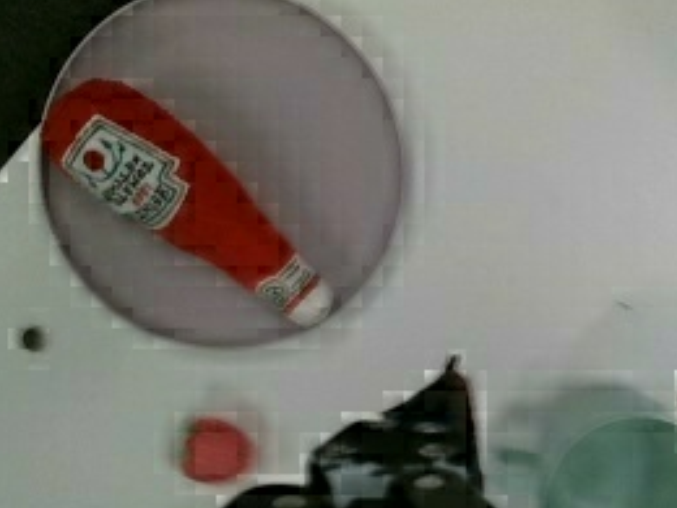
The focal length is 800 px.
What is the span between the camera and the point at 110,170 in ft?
1.702

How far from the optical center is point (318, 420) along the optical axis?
57.6cm

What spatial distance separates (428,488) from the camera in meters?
0.106

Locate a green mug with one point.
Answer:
[628, 493]

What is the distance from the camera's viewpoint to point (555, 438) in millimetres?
560

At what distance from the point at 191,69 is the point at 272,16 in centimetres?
6.5

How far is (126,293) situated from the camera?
58.0cm

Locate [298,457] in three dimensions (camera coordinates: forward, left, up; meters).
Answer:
(0.577, 0.028, -0.143)

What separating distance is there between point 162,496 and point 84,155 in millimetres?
242

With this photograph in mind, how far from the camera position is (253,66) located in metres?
0.557

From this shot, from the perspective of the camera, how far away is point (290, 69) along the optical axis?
55.9cm

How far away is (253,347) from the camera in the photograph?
580 mm

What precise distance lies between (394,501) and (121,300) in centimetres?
50.2

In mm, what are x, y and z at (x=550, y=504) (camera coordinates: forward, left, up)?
(557, -149, -176)
